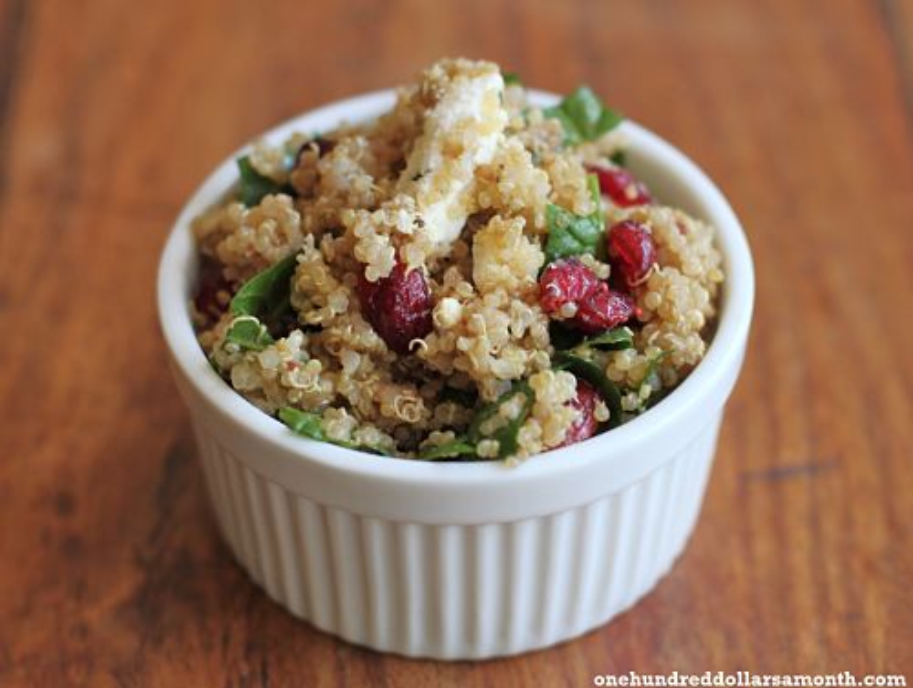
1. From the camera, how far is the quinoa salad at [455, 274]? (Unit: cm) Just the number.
30.8
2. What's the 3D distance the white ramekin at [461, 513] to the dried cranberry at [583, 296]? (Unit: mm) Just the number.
38
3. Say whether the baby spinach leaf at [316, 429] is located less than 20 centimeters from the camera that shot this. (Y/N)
N.
